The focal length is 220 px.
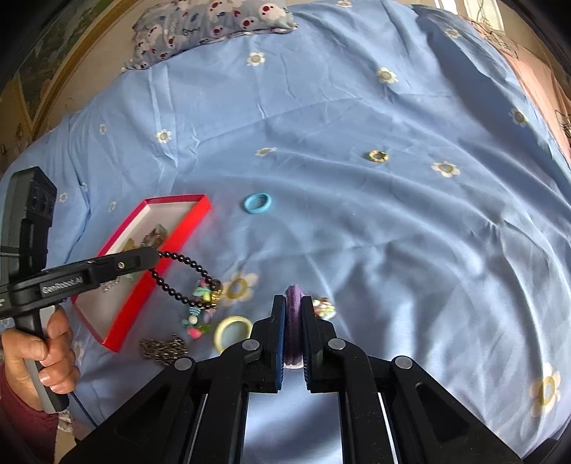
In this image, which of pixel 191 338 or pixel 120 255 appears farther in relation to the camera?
pixel 191 338

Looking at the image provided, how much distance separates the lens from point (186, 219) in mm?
308

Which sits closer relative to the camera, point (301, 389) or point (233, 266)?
point (301, 389)

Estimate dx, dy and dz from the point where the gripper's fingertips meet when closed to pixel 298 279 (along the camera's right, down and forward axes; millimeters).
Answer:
(7, -4, 73)

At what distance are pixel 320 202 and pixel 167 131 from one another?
51.3 centimetres

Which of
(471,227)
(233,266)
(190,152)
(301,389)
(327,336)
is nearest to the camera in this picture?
(327,336)

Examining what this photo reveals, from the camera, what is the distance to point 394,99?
1.163ft

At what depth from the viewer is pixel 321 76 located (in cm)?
39.5

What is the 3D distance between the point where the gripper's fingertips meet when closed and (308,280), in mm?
72

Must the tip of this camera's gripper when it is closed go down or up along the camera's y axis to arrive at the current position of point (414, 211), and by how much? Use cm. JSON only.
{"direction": "up", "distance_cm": 7.3}

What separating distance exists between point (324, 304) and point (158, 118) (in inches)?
25.51

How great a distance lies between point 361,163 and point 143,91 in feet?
2.144

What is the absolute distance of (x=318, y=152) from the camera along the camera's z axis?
1.173ft

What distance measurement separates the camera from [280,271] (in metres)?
0.217

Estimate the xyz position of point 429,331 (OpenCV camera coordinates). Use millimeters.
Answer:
(101, 62, 126)

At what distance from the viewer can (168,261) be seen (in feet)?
0.919

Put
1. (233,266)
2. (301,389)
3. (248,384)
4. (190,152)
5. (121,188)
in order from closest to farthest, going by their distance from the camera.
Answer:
(248,384) < (301,389) < (233,266) < (190,152) < (121,188)

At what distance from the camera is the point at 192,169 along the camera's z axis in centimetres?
48.6

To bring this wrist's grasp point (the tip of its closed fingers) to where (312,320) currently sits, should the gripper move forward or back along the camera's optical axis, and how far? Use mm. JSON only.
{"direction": "back", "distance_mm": 33}

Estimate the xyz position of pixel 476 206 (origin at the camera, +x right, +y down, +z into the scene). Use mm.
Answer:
(212, -44, 180)

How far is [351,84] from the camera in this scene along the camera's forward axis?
15.00 inches

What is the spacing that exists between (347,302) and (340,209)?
0.111 metres

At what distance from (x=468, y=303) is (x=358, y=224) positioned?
13.5cm

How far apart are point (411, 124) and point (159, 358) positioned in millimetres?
546

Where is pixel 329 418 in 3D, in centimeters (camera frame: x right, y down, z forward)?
(2.5, 10.9, 10.5)

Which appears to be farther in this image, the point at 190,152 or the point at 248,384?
the point at 190,152

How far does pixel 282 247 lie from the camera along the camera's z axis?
0.785 feet
